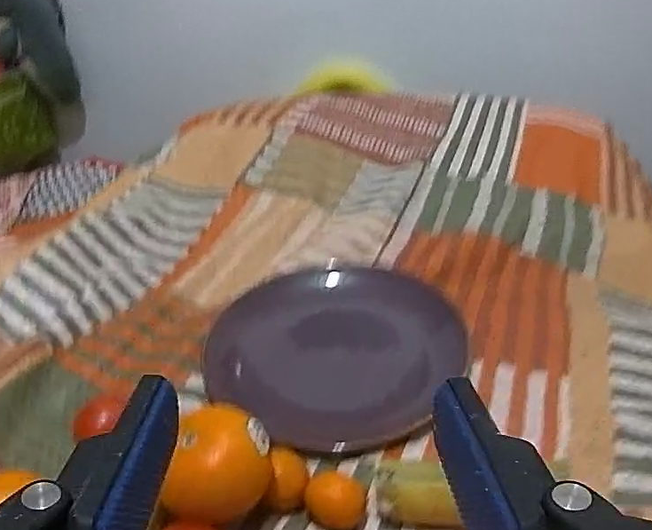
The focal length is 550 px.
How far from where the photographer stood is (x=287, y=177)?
0.621 metres

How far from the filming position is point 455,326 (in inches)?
15.61

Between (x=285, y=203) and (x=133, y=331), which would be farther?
(x=285, y=203)

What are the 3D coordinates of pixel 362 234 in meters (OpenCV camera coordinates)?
(0.036, -0.030, 0.538)

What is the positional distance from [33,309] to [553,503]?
47.1 centimetres

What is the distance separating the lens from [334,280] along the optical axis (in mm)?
460

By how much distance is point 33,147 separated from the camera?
5.041 ft

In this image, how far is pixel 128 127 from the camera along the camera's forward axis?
1.625 metres

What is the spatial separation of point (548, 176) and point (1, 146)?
147.1 cm

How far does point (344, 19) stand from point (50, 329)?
1190mm

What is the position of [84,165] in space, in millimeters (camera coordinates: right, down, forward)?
(-478, -197, 1005)

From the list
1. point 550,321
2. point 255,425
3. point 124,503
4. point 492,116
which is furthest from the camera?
point 492,116

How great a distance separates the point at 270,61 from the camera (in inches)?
56.38

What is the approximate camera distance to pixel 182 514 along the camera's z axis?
24.2cm

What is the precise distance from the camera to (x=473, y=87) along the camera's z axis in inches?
53.02

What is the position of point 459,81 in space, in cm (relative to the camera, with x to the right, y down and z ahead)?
(35.2, -47.6, 134.8)

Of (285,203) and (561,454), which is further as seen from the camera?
(285,203)

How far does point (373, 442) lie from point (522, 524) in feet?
0.822

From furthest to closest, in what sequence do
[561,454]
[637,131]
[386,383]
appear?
1. [637,131]
2. [386,383]
3. [561,454]

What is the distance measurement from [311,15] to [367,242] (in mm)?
1031

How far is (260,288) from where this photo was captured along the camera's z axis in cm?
45.3

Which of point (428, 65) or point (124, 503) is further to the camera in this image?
point (428, 65)

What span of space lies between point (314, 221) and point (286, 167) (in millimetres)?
96
